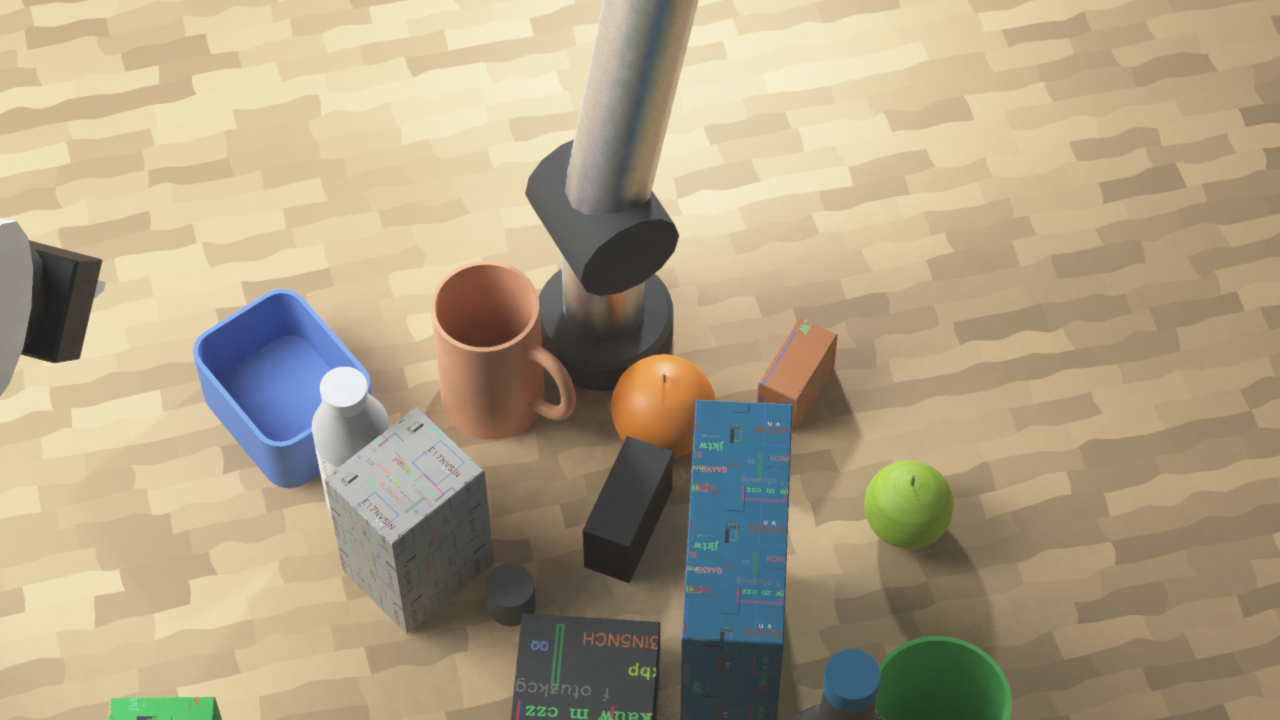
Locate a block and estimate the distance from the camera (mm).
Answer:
(628, 509), 1841 mm

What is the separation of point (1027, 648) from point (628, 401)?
31.3 centimetres

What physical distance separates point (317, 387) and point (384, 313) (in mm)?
77

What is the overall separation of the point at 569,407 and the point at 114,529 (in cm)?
32.2

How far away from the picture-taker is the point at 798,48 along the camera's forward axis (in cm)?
211.3

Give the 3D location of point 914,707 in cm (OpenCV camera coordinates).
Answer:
(17.6, 22.3, 178.2)

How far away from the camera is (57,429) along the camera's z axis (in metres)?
1.936

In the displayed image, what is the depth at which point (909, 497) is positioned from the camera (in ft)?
6.045

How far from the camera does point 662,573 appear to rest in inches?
73.79

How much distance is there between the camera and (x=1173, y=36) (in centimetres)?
211.8

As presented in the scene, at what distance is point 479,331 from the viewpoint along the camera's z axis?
1.939 meters

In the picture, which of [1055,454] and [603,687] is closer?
[603,687]

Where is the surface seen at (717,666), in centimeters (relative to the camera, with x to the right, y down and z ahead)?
(4.6, 18.0, 163.3)

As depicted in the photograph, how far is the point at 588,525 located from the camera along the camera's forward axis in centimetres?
183.4

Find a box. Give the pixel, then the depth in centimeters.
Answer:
[411,519], 175.3 centimeters

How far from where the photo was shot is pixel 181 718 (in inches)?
63.02

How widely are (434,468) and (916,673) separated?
0.332 meters
